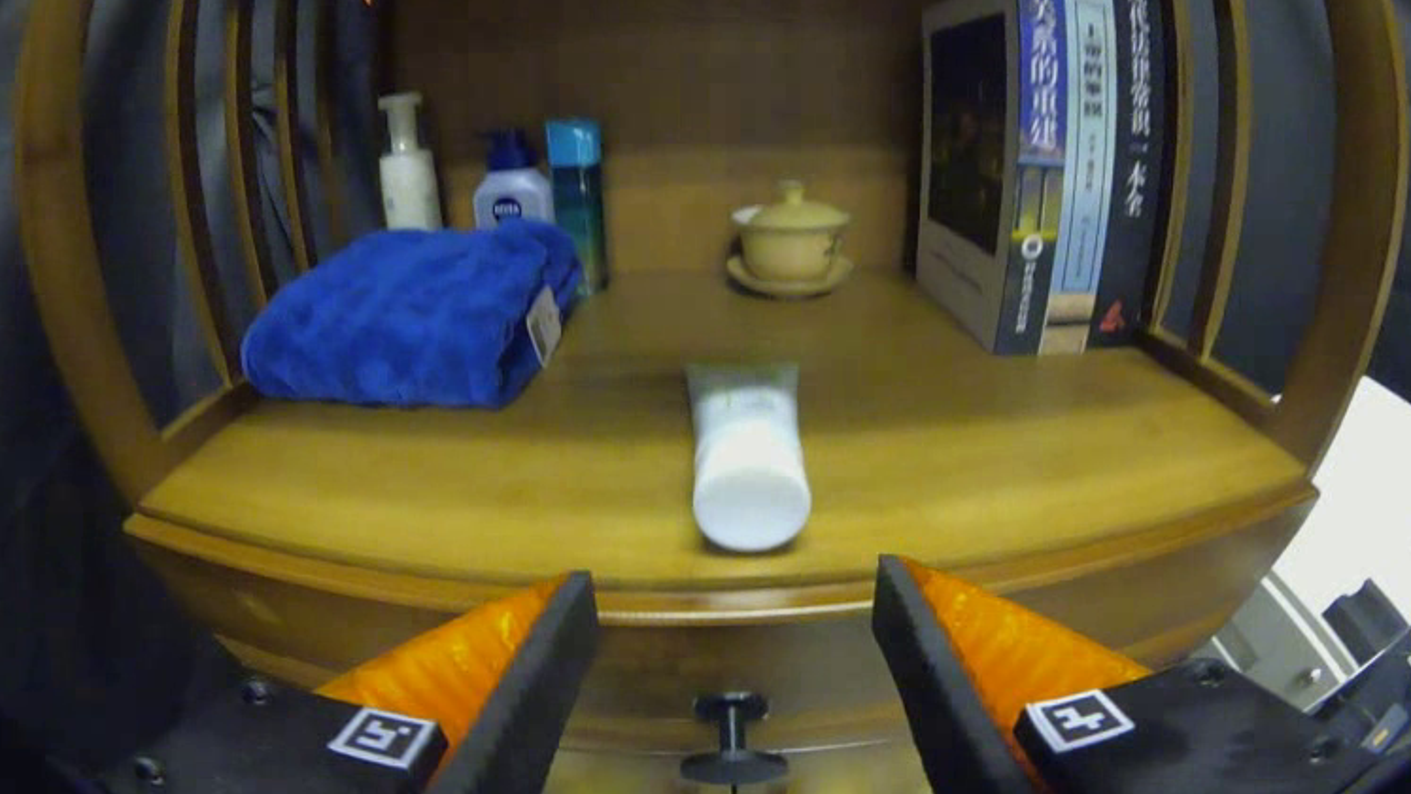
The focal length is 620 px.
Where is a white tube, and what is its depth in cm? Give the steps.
Location: (748, 458)
Edges: (693, 460), (803, 456)
Apparent size = √((803 − 693)² + (460 − 456)²) = 110 px
True size ≈ 3.7 cm
Depth = focal length × true size / apparent size = 620 × 3.7 / 110 = 20.9 cm
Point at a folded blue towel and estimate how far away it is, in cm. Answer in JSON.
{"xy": [408, 318], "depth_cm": 29.8}
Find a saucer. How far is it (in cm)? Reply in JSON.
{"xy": [792, 288], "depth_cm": 45.8}
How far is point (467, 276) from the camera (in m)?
0.344
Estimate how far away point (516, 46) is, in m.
0.460
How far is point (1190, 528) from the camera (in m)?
0.191
